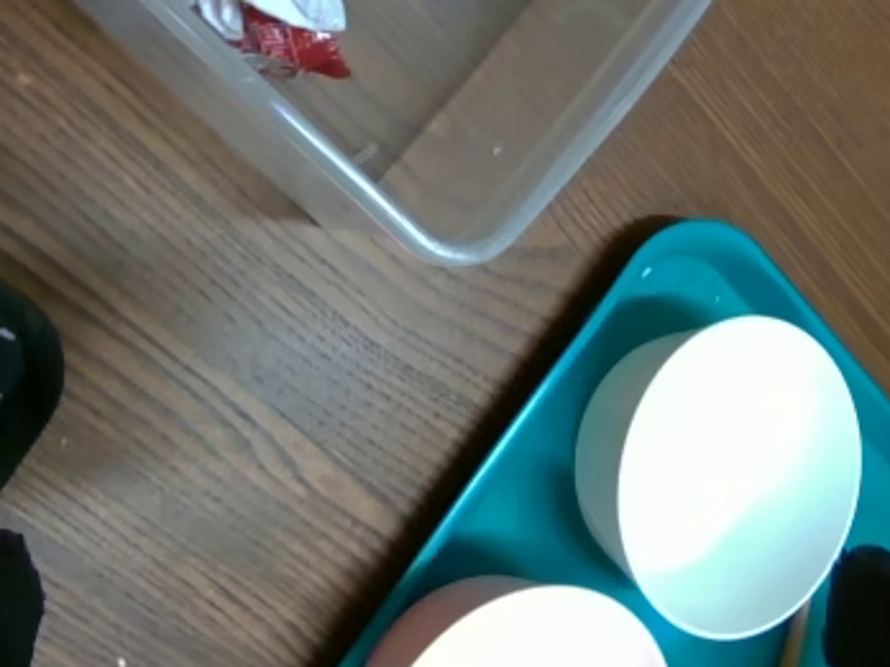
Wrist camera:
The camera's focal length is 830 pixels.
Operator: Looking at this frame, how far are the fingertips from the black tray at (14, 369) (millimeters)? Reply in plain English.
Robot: From the fingertips, the distance to the black tray at (14, 369) comes to 190 mm.
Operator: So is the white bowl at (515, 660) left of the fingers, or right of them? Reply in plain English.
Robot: The white bowl at (515, 660) lies to the gripper's right.
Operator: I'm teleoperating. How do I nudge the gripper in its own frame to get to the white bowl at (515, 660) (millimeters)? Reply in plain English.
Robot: In the end effector's own frame, reaching the white bowl at (515, 660) takes a move of 27 mm right, 163 mm down and 123 mm forward.
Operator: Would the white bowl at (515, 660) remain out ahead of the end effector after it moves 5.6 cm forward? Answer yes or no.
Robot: yes
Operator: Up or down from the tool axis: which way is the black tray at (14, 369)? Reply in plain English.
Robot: In the end effector's frame, pointing straight at the black tray at (14, 369) requires the gripper to move down.
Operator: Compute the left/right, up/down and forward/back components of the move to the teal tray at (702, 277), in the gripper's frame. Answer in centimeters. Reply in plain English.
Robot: In the end effector's own frame, reaching the teal tray at (702, 277) takes a move of 11.3 cm right, 8.0 cm down and 24.6 cm forward.
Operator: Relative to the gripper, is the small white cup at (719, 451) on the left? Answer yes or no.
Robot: no
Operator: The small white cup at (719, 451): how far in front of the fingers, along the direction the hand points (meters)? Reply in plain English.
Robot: For the fingertips to be even with the small white cup at (719, 451), the arm must advance 0.207 m.
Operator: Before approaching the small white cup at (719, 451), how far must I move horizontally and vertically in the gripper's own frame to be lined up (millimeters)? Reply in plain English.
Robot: The alignment correction needed for the small white cup at (719, 451) in the end effector's frame is 118 mm right and 141 mm down.
